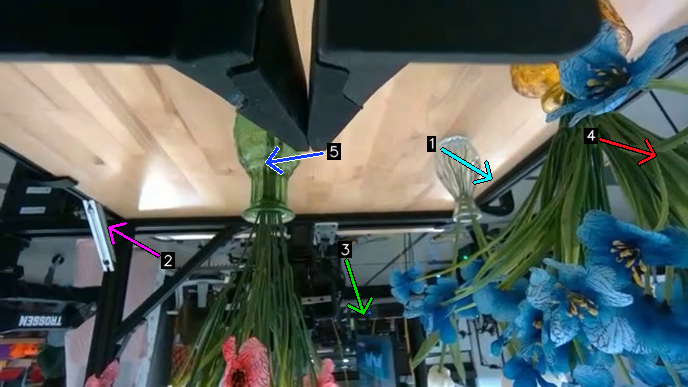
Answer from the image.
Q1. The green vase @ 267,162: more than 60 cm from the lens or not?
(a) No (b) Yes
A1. a

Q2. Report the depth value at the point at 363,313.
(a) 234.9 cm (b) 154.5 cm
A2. b

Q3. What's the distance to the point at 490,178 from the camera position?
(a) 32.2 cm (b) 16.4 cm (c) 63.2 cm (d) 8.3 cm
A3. c

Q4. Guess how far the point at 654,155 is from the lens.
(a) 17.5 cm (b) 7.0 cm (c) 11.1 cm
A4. a

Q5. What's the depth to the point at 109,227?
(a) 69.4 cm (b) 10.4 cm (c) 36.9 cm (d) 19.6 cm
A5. a

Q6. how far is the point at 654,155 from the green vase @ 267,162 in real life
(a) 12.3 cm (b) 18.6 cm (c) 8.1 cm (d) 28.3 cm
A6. d

